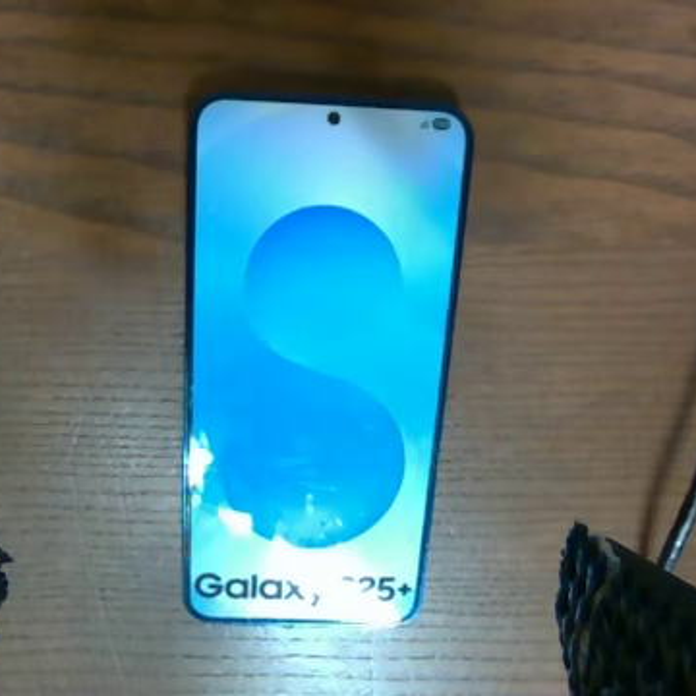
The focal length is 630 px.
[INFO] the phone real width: 7.4 cm
